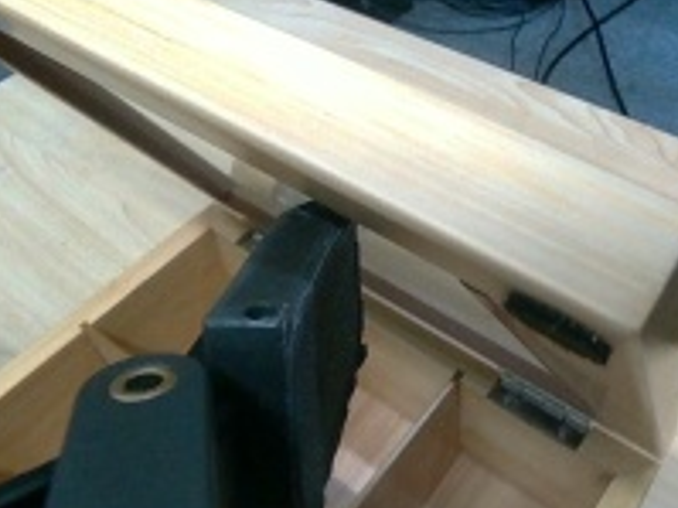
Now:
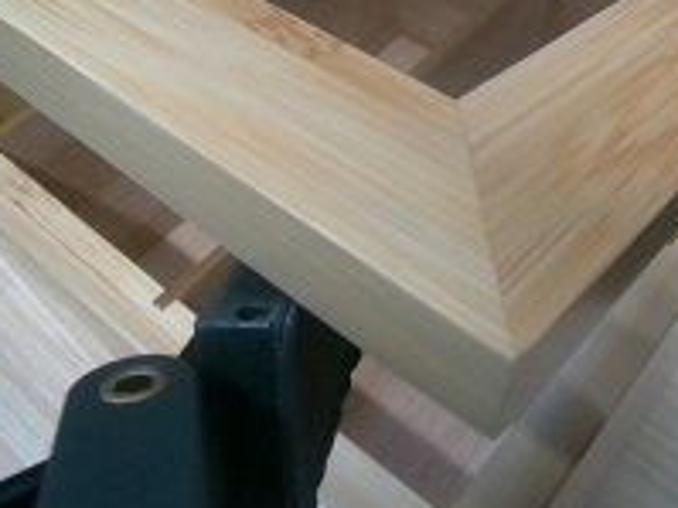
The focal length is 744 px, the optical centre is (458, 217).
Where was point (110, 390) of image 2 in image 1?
on the gripper
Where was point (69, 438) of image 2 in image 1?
on the gripper
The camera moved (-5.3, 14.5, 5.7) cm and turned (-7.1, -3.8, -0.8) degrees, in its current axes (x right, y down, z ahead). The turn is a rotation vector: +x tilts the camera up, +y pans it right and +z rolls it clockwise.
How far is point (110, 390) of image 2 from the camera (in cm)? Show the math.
Same point in image 1: it moves with the camera, so can't triangulate
Depth by eye ~ 6.6 cm
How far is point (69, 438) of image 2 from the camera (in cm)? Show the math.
Same point in image 1: it moves with the camera, so can't triangulate
Depth by eye ~ 5.9 cm
